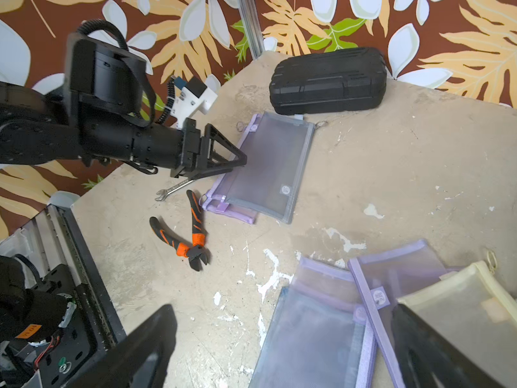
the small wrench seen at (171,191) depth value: 0.465 m.
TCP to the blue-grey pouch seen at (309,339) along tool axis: 0.097 m.
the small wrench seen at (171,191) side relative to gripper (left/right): Left.
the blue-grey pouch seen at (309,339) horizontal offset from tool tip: 0.031 m to the right.
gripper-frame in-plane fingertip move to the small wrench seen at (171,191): 0.241 m to the left / 0.116 m down.
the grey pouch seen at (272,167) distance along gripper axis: 0.350 m.
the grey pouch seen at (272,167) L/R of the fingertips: Left.
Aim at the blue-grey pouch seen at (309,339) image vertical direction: Down.
